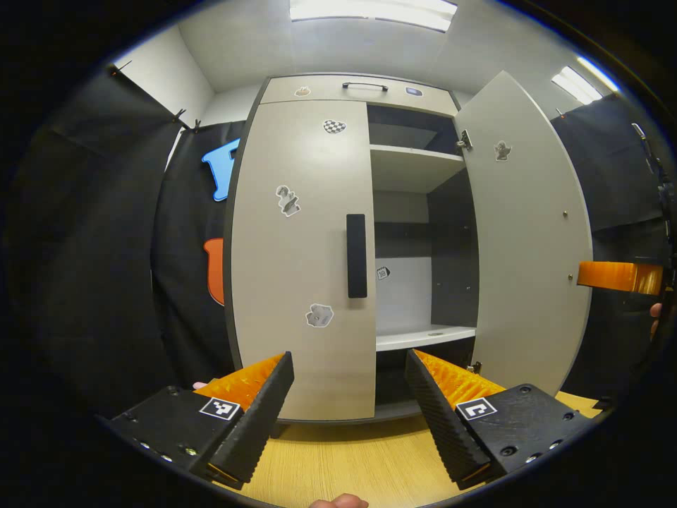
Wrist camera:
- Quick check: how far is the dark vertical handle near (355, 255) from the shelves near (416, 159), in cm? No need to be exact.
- I get 29 cm.
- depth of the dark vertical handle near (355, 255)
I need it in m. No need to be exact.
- About 0.33 m from the camera.
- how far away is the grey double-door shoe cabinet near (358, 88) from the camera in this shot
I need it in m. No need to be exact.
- About 0.39 m.
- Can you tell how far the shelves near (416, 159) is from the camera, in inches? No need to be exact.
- About 17 in from the camera.
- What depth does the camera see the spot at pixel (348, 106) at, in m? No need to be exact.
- Estimated at 0.38 m.
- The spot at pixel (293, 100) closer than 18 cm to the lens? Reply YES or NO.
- NO
